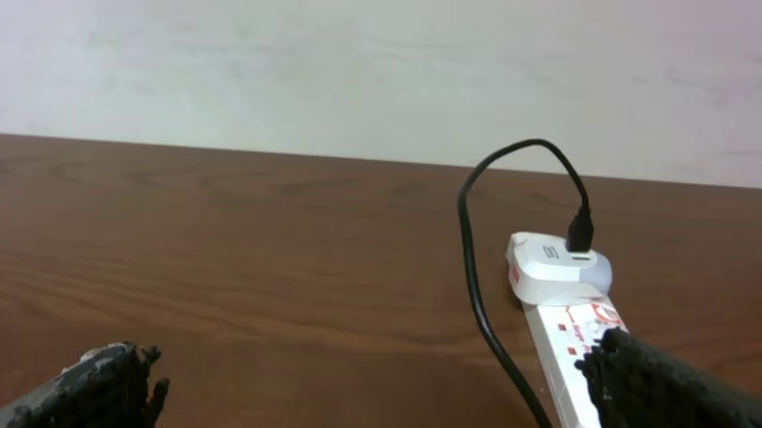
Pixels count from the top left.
The white adapter, left of the hand or right of it?
A. left
B. right
Answer: B
